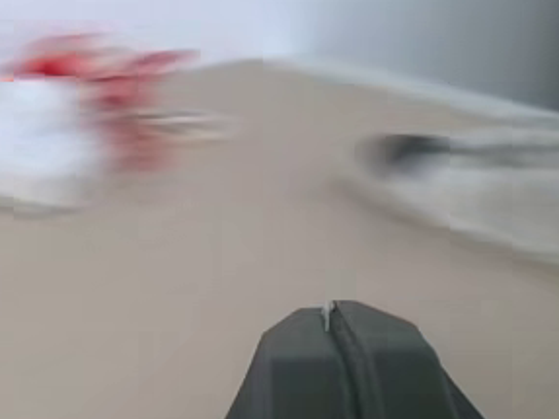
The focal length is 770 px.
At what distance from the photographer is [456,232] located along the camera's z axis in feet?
1.243

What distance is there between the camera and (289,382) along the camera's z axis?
0.070 metres

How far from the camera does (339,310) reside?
0.086 m

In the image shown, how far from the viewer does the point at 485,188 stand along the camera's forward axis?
1.267 feet

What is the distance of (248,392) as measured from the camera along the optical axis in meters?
0.072

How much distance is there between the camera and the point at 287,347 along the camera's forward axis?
76 millimetres

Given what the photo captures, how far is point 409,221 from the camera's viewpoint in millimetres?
394
